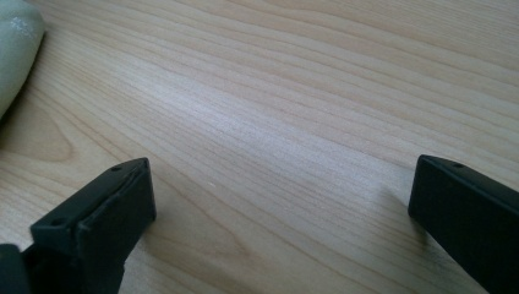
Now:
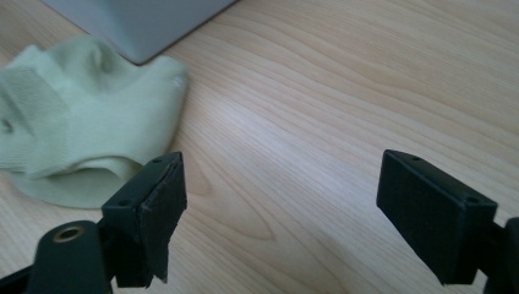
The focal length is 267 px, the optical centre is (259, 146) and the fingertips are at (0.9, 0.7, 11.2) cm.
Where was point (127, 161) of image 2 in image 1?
out of view
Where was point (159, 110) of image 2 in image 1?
out of view
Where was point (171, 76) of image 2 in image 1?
[5, 15]
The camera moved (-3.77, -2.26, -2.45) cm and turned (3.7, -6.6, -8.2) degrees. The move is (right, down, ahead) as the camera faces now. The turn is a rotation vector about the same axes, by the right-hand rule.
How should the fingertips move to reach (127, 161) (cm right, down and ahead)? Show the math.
In image 1: out of view, so can't triangulate
Depth ≈ 13.1 cm
Right of the camera = (x − centre x) × depth ÷ focal length = (127 − 259) × 13.1 ÷ 267 = -6.5 cm
Down from the camera = (y − centre y) × depth ÷ focal length = (161 − 146) × 13.1 ÷ 267 = 0.7 cm
From the fingertips = (right, down, depth) − fingertips = (-6.5, 0.7, 13.1) − (0.9, 0.7, 11.2) = (-7.4, 0.0, 1.9) cm
Between the fingers? no
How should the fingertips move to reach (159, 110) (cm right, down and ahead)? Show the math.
In image 1: out of view, so can't triangulate
Depth ≈ 14.6 cm
Right of the camera = (x − centre x) × depth ÷ focal length = (159 − 259) × 14.6 ÷ 267 = -5.5 cm
Down from the camera = (y − centre y) × depth ÷ focal length = (110 − 146) × 14.6 ÷ 267 = -2.0 cm
From the fingertips = (right, down, depth) − fingertips = (-5.5, -2.0, 14.6) − (0.9, 0.7, 11.2) = (-6.4, -2.7, 3.4) cm
Between the fingers? no
